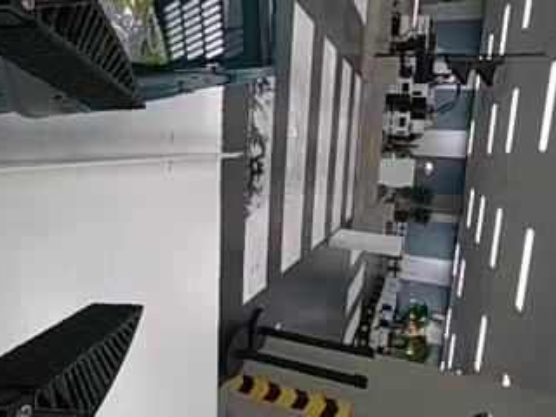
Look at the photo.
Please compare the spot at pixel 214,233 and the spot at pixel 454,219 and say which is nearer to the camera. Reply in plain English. The spot at pixel 214,233 is nearer the lens.
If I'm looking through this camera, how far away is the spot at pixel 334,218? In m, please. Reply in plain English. It's about 5.2 m away.
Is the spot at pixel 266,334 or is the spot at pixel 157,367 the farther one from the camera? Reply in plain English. I think the spot at pixel 266,334.
